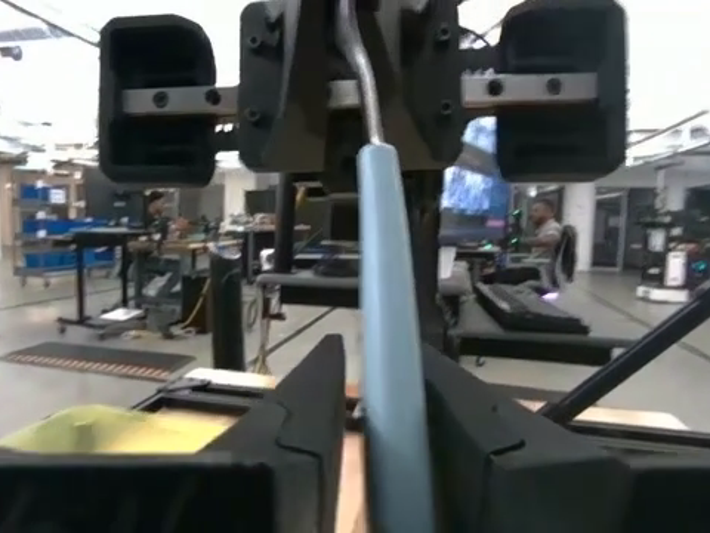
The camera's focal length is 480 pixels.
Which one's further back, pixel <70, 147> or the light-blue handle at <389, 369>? Pixel <70, 147> is farther.
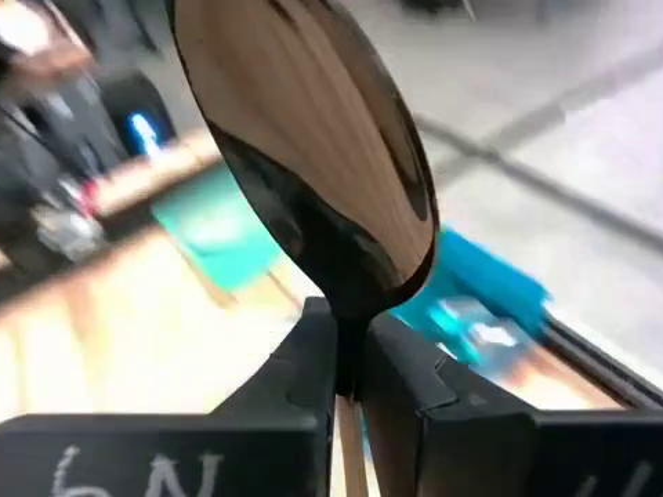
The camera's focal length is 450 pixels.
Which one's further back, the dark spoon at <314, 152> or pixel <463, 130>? Pixel <463, 130> is farther.
